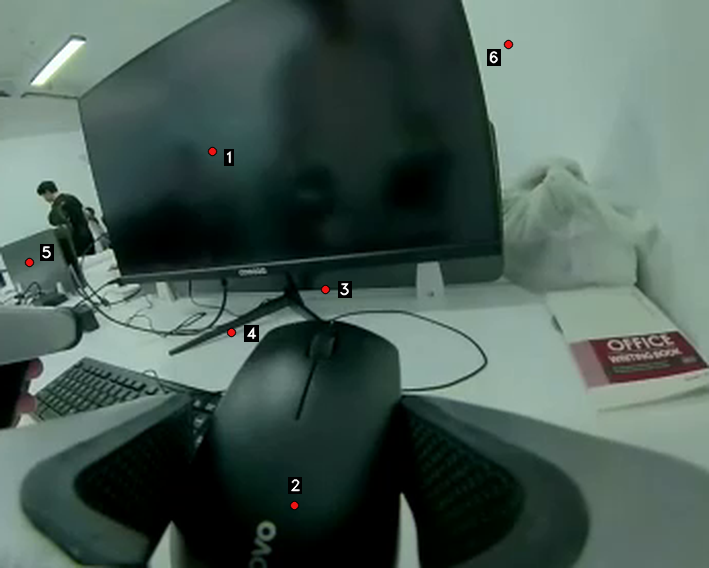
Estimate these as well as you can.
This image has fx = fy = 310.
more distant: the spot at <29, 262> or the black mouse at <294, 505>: The spot at <29, 262>
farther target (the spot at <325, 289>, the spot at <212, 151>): The spot at <325, 289>
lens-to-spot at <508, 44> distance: 768 mm
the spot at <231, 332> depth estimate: 483 mm
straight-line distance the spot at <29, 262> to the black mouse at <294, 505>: 1493 mm
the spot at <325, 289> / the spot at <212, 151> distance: 296 mm
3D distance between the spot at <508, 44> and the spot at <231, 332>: 1096 mm
